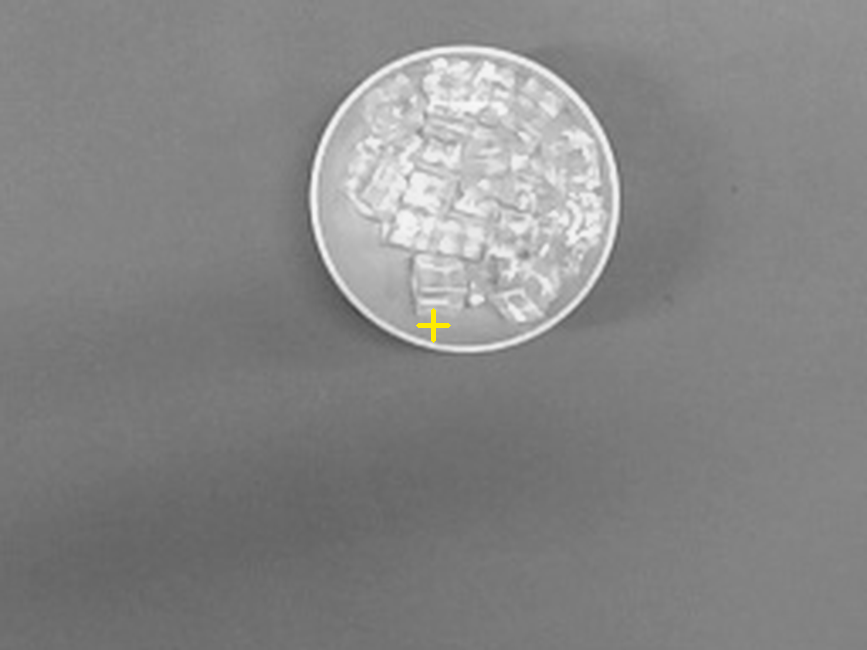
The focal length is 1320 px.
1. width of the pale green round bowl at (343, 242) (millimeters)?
About 135 mm.
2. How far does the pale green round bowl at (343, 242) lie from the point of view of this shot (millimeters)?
Its depth is about 584 mm.
